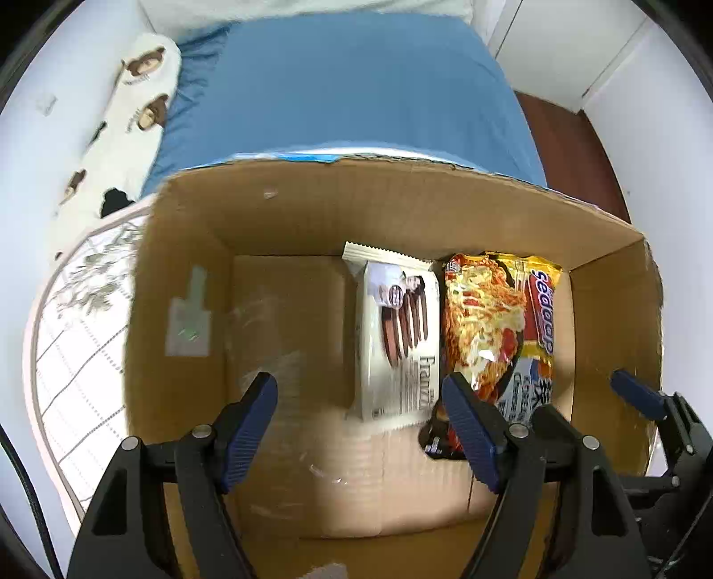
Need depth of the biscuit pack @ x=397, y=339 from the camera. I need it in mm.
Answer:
Maybe 166 millimeters.
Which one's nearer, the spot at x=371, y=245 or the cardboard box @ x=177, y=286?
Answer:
The cardboard box @ x=177, y=286, I think.
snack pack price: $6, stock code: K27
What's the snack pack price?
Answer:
$6
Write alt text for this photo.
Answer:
Open robot gripper jaws hover over a cardboard box with a few snack packets inside, beside a blue bed.
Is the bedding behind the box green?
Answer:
No, it's blue.
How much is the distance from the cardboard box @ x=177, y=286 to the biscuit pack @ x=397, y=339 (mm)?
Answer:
roughly 131 millimeters
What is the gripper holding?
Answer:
The gripper's jaws are open and it doesn't appear to be holding anything.
